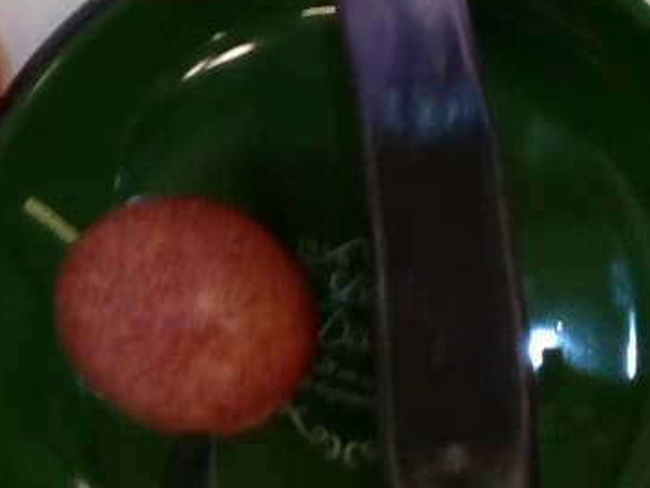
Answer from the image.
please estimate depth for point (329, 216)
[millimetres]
310 mm
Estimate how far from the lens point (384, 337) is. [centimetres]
24.5 cm
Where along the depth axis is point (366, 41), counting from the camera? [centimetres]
24.6 cm
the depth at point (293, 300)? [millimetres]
269 mm
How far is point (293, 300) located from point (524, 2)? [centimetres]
9.7 cm
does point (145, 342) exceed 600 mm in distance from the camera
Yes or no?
no
